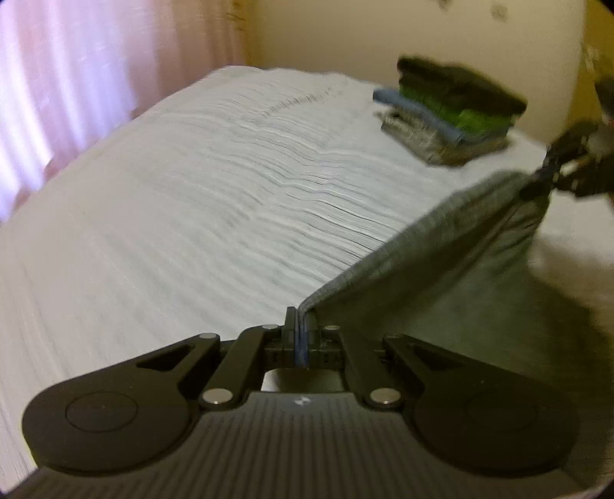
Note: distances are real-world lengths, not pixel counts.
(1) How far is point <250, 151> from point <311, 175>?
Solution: roughly 8.4 cm
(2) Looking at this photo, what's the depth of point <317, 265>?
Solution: Looks like 24.3 cm.
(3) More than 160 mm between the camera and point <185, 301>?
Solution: yes
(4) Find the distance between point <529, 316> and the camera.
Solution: That's 19.6 cm.
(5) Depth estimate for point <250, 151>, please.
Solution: The depth is 32.5 cm.
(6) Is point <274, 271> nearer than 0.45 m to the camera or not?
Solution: yes
